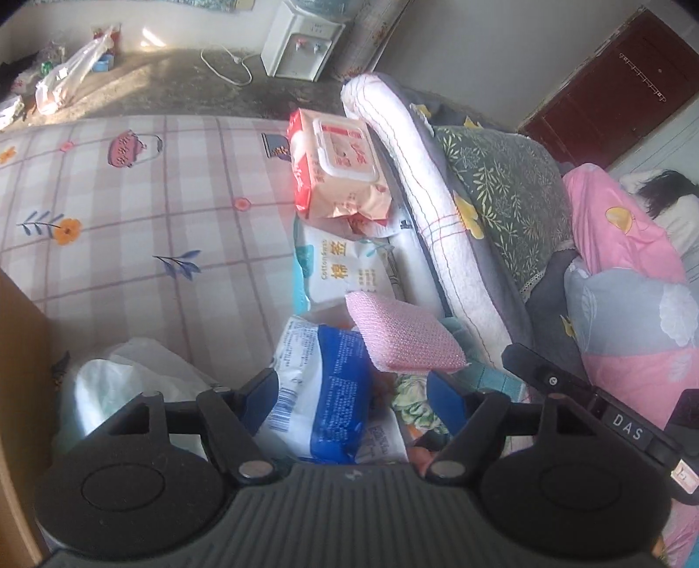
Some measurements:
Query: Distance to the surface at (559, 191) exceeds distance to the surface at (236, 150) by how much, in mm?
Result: About 220 millimeters
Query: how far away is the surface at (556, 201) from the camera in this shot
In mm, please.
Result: About 547 millimeters
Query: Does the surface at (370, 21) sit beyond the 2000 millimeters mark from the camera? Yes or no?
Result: No
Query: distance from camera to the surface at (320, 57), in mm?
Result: About 1241 millimeters
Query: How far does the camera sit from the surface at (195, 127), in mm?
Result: About 343 millimeters
